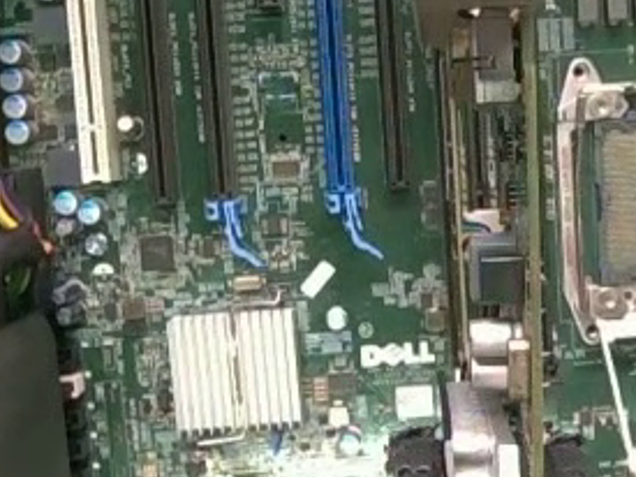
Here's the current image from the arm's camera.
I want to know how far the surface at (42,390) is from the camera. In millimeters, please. 303
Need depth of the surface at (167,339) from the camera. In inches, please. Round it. 13
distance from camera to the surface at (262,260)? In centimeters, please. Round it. 33
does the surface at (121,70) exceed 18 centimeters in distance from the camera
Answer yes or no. yes
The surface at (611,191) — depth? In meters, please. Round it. 0.32
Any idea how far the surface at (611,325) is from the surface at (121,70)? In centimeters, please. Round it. 19
